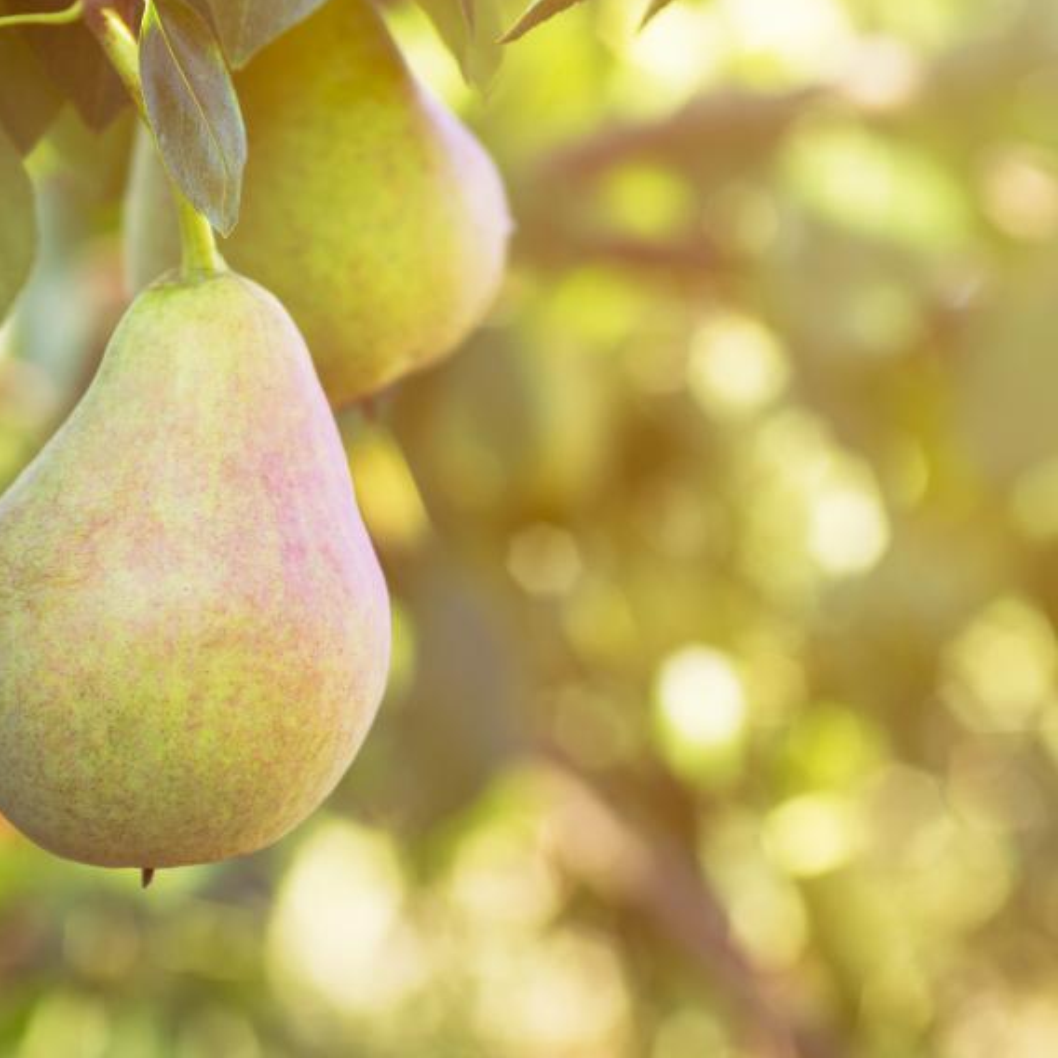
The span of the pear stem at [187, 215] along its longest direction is 48 millimetres.
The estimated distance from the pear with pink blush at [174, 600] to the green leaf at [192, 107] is 76 millimetres.
